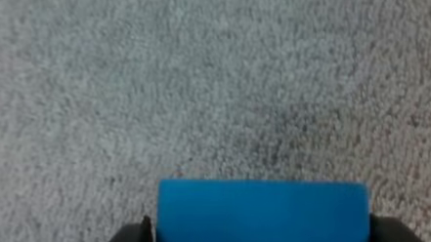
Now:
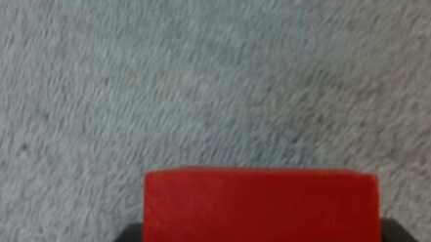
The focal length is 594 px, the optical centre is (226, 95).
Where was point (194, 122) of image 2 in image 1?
hidden
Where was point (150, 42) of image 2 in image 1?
[167, 134]
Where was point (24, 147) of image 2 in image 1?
out of view
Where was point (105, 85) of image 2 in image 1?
[111, 185]
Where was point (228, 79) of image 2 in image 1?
hidden
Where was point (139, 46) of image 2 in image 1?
[154, 138]
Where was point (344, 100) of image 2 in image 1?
[410, 216]
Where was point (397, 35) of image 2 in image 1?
out of view
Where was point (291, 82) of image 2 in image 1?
hidden
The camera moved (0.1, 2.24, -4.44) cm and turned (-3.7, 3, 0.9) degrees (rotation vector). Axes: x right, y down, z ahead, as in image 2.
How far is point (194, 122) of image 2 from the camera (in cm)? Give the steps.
Match in image 1: hidden, so can't triangulate
Estimated depth ≈ 23.7 cm
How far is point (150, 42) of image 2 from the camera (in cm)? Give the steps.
Match in image 1: (167, 134)
Lens distortion: small
With the camera's turn undone = (167, 134) rotated by (3.7, -3, -0.9) degrees = (136, 97)
Shift in y = 97 - 42 = 55 px
Pixels from centre = 97 - 95 = 2 px
Depth = (focal length × move down - pixels from centre × move ahead) / shift = (594 × 2.24 - 2 × (-4.44)) / 55 = (1330.56 - (-8.88)) / 55 = 1339.44 / 55 = 24.4 cm
